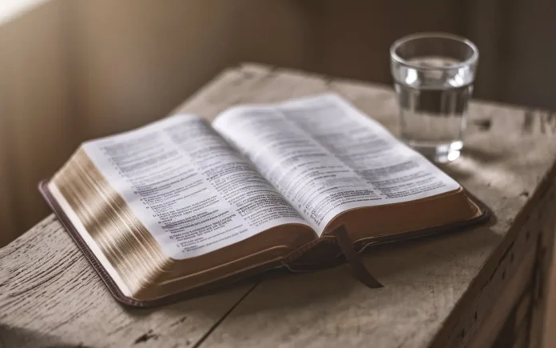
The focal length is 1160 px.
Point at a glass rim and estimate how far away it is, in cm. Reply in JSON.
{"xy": [433, 36], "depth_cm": 98.5}
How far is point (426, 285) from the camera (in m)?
0.80
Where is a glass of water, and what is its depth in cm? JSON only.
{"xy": [433, 90], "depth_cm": 93.8}
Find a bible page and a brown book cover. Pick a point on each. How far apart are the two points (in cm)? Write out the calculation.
Bible page: pixel (330, 156), depth ≈ 88.5 cm
Brown book cover: pixel (256, 184), depth ≈ 83.5 cm
Offset across the image ≈ 5.9 cm
Depth offset = 88.5 - 83.5 = 5.0 cm
Total distance = sqrt(offset across the image^2 + depth offset^2) = sqrt(5.9^2 + 5.0^2) = 7.7 cm
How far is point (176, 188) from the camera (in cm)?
84.6
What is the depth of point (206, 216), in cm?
81.2
